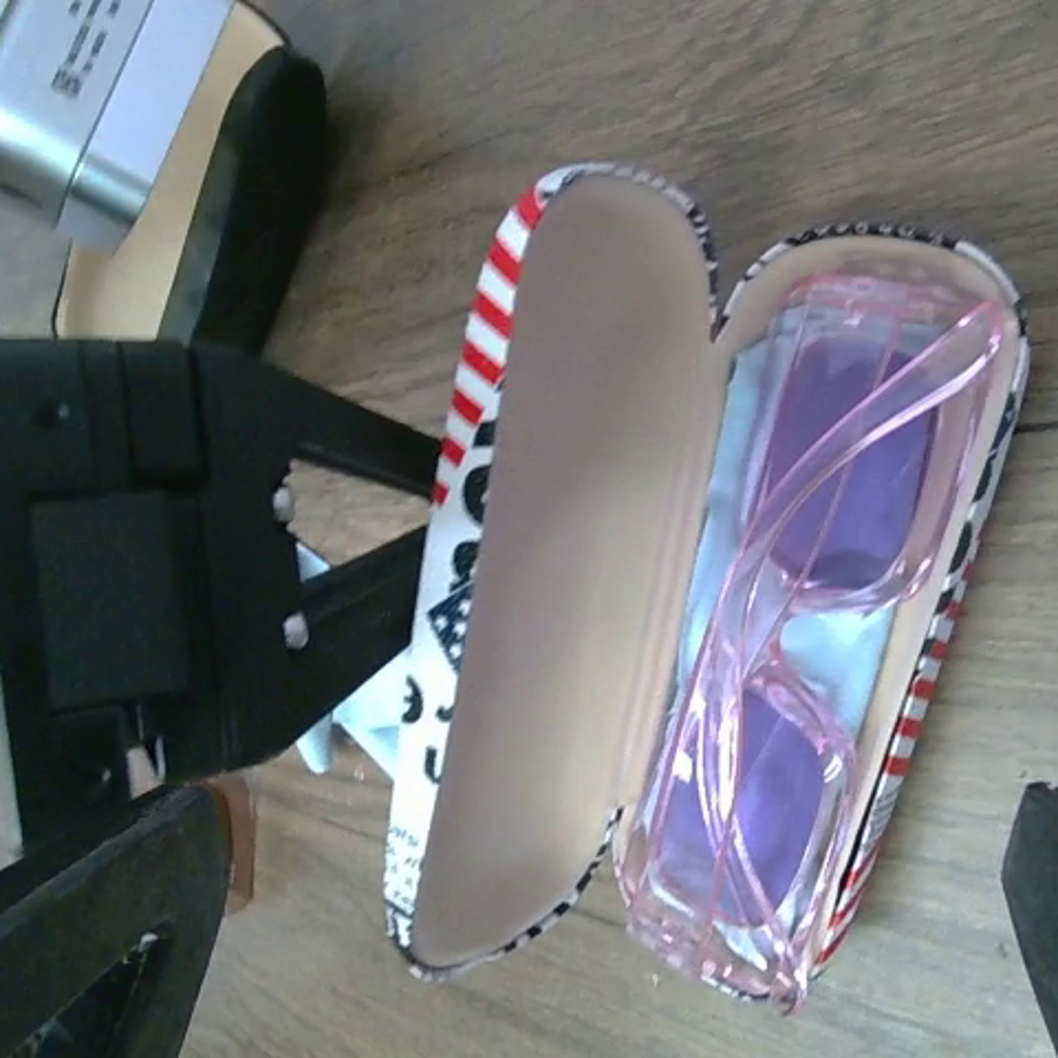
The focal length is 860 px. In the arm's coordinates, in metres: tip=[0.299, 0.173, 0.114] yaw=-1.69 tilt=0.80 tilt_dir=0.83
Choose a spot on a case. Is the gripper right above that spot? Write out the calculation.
Case: pixel (541, 695)
Going straight down, the gripper lands at: (921, 704)
Error right in the image ≈ -0.060 m
Error up in the image ≈ 0.001 m
Image right, in the arm's axes = (cos(yaw), sin(yaw)) = (cos(-1.69), sin(-1.69)) = (-0.119, -0.993)
Image up, in the arm's axes = (-sin(yaw), cos(yaw)) = (0.993, -0.119)
Move = error right × image right + error up × image up = -0.060 × (-0.119, -0.993) + 0.001 × (0.993, -0.119) = (0.008, 0.059) m
Target = tip + move = (0.299, 0.173) + (0.008, 0.059) = (0.307, 0.232) m
Length of the move = √(0.008² + 0.059²) = 0.060 m
Lined up (within 0.02 m)? 0.060 ≥ 0.02, so no
